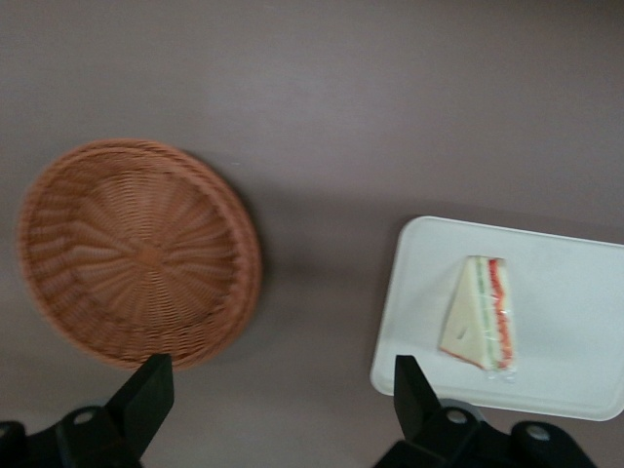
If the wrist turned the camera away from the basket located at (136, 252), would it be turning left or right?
Right.

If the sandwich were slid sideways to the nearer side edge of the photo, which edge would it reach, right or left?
Right.

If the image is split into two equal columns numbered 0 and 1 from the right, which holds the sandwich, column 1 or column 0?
Column 0.

